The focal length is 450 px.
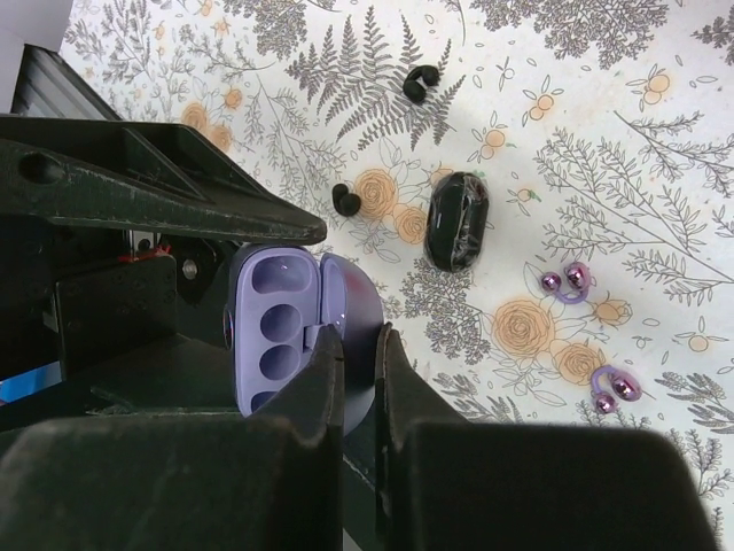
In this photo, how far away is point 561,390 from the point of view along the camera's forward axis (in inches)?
11.60

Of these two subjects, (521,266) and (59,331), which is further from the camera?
(521,266)

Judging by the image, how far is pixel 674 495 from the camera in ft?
0.098

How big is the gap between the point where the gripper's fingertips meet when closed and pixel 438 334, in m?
0.193

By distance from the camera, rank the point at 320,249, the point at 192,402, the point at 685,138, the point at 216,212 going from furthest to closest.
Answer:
the point at 320,249
the point at 685,138
the point at 192,402
the point at 216,212

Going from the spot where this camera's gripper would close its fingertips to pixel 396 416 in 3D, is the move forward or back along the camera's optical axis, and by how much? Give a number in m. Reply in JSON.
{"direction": "back", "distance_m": 0.072}

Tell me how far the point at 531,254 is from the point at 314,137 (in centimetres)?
19.7

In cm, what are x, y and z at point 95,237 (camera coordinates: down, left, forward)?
(-1.8, 11.0, 18.0)

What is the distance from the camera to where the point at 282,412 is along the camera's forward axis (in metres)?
0.079

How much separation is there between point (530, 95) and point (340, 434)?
0.929ft

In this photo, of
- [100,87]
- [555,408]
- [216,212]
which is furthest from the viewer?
[100,87]

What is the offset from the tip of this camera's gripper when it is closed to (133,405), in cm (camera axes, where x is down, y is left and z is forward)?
(2.5, 8.1, 0.9)

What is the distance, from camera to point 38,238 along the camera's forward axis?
0.149 meters

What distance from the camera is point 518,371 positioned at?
1.007 feet

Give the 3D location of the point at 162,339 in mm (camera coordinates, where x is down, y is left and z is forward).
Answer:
(27, 94, 205)

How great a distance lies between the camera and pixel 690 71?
24.6cm

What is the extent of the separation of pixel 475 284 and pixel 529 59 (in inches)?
5.91

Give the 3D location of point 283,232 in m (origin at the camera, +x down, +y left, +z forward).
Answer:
(-0.015, 0.026, 0.139)

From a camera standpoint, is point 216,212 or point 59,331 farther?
point 59,331

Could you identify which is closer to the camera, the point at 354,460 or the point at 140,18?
the point at 354,460

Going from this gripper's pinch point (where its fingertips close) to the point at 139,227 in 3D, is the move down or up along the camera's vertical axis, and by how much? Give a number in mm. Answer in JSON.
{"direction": "up", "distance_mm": 35}

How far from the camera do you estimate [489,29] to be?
0.297m

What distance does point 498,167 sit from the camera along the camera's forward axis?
302 millimetres

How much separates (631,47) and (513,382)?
0.218 m

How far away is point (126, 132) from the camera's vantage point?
156mm

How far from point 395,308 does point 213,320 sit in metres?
0.204

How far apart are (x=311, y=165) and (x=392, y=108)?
8.4 cm
